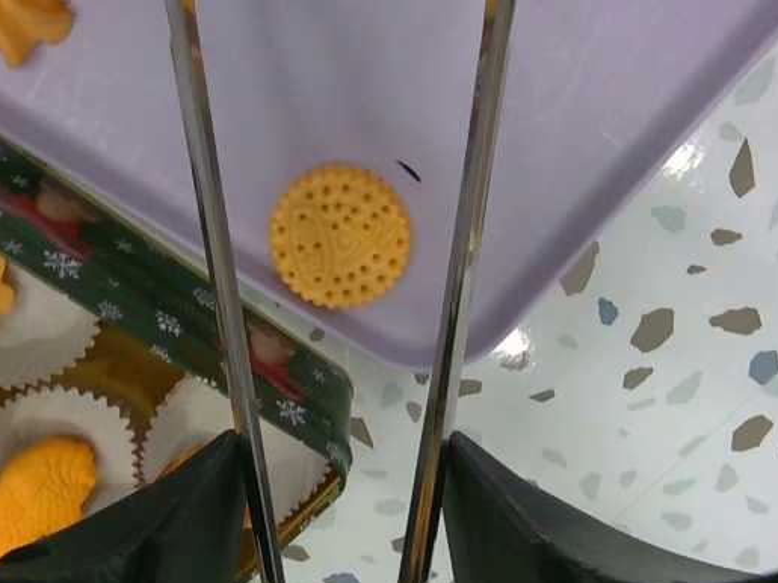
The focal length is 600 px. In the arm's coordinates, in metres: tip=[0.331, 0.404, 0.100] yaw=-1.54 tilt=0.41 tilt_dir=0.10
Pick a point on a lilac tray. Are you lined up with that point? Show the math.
Lilac tray: at (358, 82)
Spot straight below the gripper: (351, 330)
Gap right in the picture ≈ 0.002 m
Gap up in the picture ≈ 0.081 m
Picture right, in the arm's axes = (cos(yaw), sin(yaw)) = (cos(-1.54), sin(-1.54)) = (0.031, -1.000)
Picture up, in the arm's axes = (-sin(yaw), cos(yaw)) = (1.000, 0.031)
Move = gap right × picture right + gap up × picture up = 0.002 × (0.031, -1.000) + 0.081 × (1.000, 0.031) = (0.081, 0.001) m
Target = tip + move = (0.331, 0.404) + (0.081, 0.001) = (0.412, 0.405) m
Length of the move = √(0.081² + 0.001²) = 0.081 m
Lined up (within 0.02 m)? 0.081 ≥ 0.02, so no
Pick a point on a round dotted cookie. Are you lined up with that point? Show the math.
Round dotted cookie: at (342, 222)
Spot straight below the gripper: (351, 330)
Gap right in the picture ≈ -0.003 m
Gap up in the picture ≈ 0.039 m
Picture right, in the arm's axes = (cos(yaw), sin(yaw)) = (cos(-1.54), sin(-1.54)) = (0.031, -1.000)
Picture up, in the arm's axes = (-sin(yaw), cos(yaw)) = (1.000, 0.031)
Move = gap right × picture right + gap up × picture up = -0.003 × (0.031, -1.000) + 0.039 × (1.000, 0.031) = (0.039, 0.004) m
Target = tip + move = (0.331, 0.404) + (0.039, 0.004) = (0.370, 0.408) m
Length of the move = √(0.039² + 0.004²) = 0.039 m
Lined up (within 0.02 m)? 0.039 ≥ 0.02, so no
